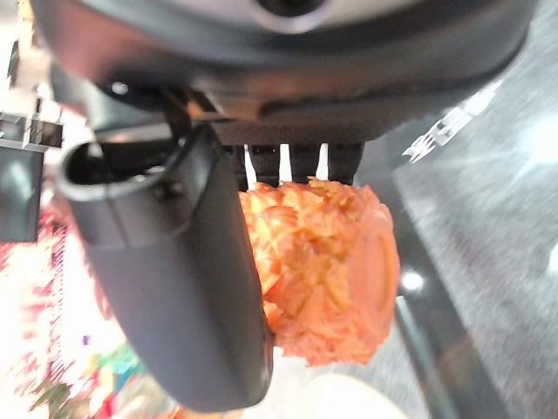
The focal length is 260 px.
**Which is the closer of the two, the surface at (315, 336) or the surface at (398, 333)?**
the surface at (315, 336)

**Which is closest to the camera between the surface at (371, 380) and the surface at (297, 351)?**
the surface at (297, 351)

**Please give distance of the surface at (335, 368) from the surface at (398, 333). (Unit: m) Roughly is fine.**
about 0.10 m

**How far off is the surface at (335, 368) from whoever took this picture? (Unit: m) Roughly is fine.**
about 0.30 m

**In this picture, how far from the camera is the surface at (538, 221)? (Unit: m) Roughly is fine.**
about 0.17 m

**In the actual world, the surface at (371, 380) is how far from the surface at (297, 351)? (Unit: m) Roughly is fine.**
about 0.22 m

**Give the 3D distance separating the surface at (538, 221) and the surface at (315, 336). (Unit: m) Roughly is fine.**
about 0.17 m

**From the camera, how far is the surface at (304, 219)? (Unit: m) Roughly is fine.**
about 0.11 m

